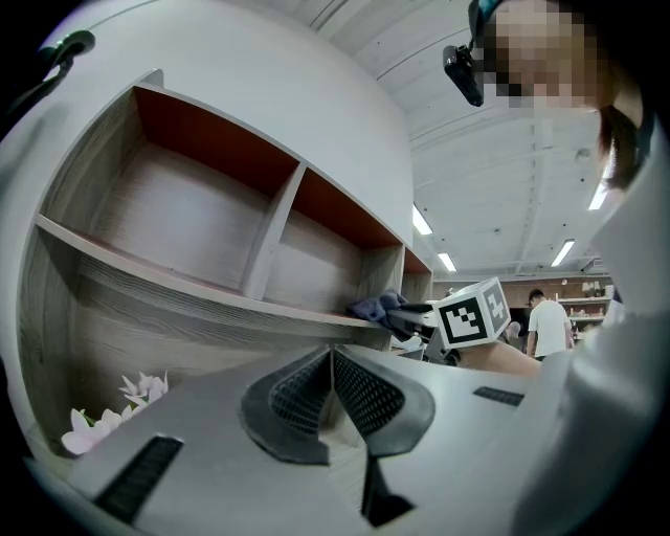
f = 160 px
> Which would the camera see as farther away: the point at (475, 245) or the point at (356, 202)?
the point at (475, 245)
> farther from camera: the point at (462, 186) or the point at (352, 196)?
the point at (462, 186)
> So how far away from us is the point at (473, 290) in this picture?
0.147 m
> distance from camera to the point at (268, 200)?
0.307 m
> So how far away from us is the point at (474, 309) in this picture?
0.141 m
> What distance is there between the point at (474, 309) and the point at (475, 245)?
4.013 m
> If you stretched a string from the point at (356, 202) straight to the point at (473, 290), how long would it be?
0.231 m
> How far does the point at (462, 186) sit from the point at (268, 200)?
2.606 m
